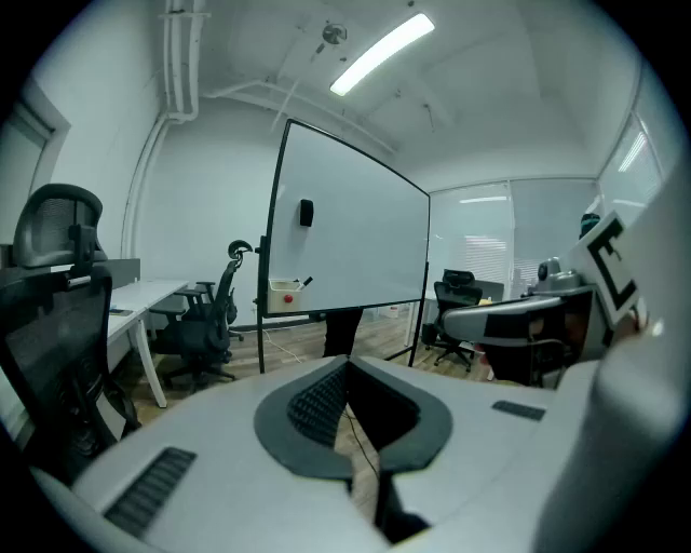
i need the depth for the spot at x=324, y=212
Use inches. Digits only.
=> 28.1
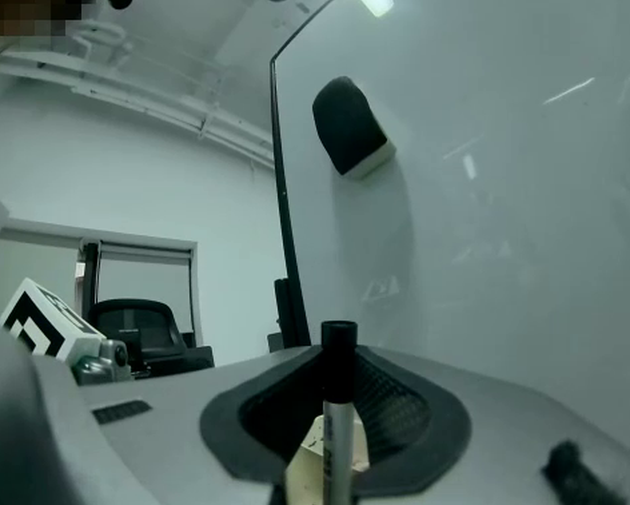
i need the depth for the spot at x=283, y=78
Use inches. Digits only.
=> 13.4
